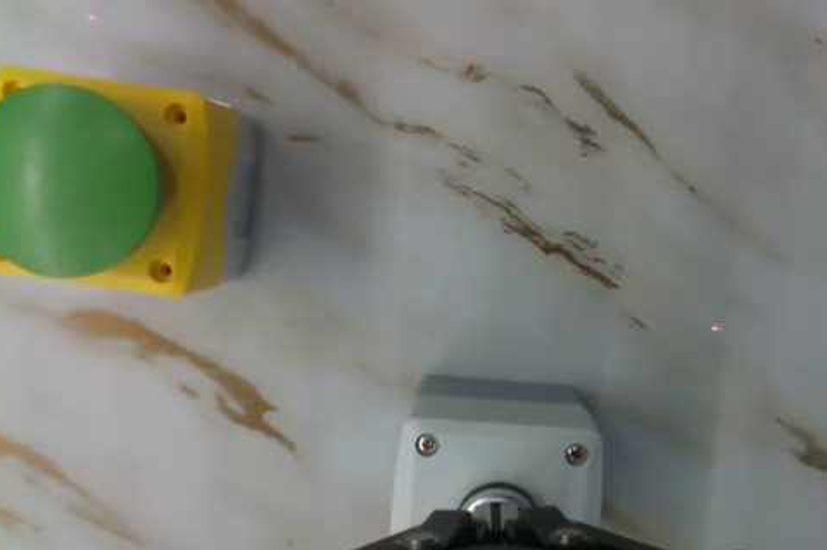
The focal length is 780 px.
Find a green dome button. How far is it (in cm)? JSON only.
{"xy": [61, 171], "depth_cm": 23.9}
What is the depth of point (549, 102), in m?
0.331
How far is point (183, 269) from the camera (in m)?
0.269
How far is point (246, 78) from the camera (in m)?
0.324
